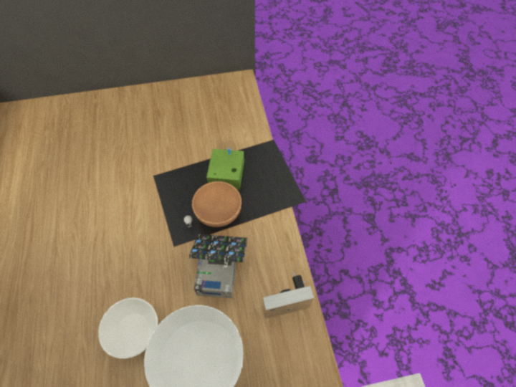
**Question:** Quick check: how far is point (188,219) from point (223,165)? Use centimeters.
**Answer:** 20.5 cm

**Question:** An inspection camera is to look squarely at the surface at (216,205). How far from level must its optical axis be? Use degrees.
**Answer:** 89 deg

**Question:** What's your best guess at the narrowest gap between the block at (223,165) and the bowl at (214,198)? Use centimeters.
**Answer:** 1.4 cm

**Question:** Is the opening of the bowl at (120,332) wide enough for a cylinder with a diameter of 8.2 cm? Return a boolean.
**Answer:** true

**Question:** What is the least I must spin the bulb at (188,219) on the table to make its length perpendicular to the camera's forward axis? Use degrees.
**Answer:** 73 deg

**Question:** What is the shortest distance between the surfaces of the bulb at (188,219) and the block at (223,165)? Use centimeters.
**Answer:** 12.3 cm

